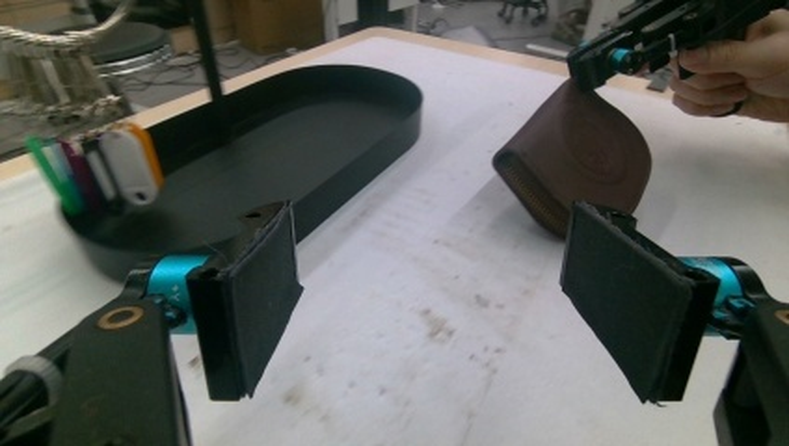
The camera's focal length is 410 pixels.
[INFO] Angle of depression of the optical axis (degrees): 40 degrees
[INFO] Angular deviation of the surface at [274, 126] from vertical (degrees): 88 degrees
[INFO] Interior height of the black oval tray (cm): 2.8 centimeters
